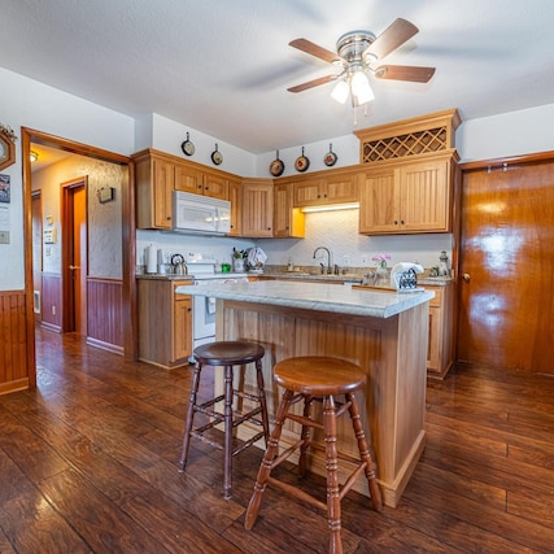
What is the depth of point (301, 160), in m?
4.426
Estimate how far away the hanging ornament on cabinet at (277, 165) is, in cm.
464.8
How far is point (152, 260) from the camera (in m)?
3.641
